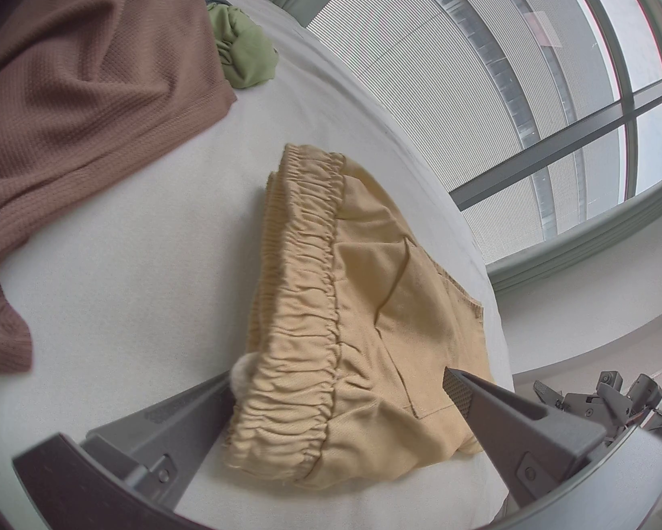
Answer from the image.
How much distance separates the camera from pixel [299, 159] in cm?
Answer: 9.9
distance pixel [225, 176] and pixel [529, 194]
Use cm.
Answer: 172.8
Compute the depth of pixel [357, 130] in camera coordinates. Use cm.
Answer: 31.0
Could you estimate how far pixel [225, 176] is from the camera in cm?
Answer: 11.6
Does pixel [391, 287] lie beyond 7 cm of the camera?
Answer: yes
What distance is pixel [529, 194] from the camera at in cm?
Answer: 102.3
